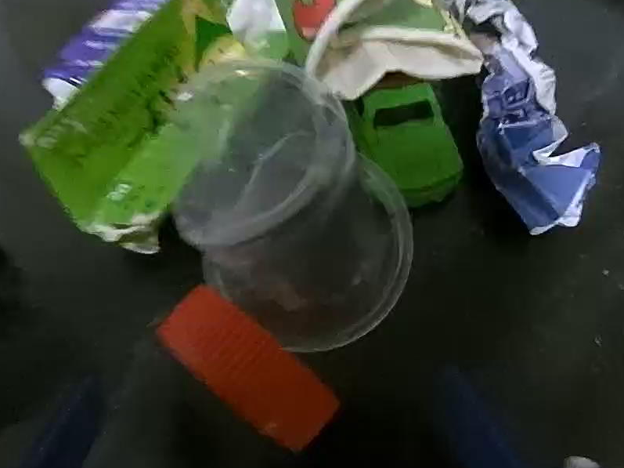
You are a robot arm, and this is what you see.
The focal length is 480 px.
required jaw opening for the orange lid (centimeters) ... 2
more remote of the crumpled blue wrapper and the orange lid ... crumpled blue wrapper
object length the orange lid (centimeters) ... 5
